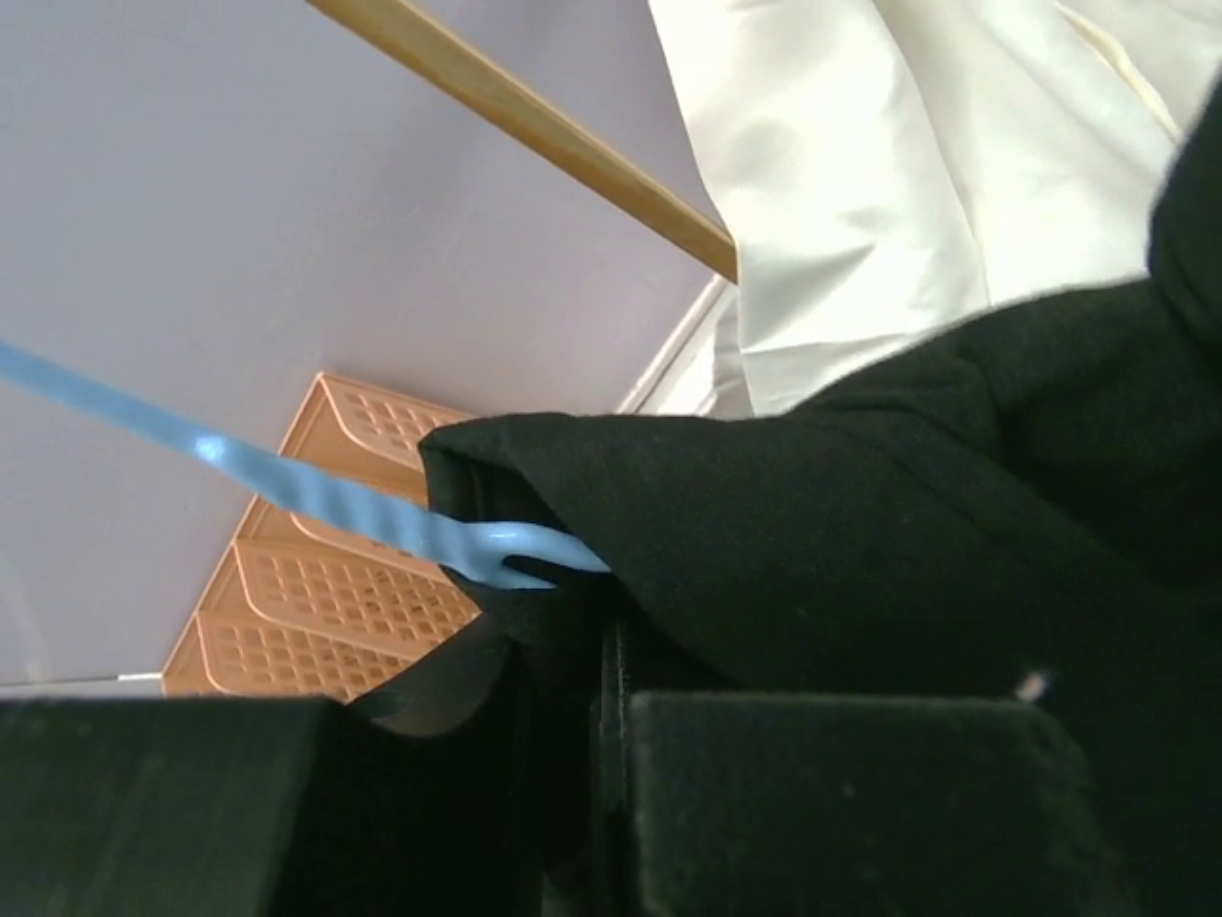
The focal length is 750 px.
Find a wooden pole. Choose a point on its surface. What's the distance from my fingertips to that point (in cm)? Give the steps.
Where the fingertips would meet: at (581, 562), depth ≈ 14.9 cm
Wooden pole: at (535, 127), depth ≈ 28.4 cm
Ahead = object depth − fingertip depth = 28.4 − 14.9 = 13.5 cm
Right of the fingertips ≈ -2.4 cm
Down from the fingertips ≈ -14.9 cm
Straight-line distance = √(ahead² + right² + down²) = √(13.5² + (-2.4)² + (-14.9)²) = 20.2 cm
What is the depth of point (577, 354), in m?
0.655
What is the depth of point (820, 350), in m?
0.416
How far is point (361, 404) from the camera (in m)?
0.540
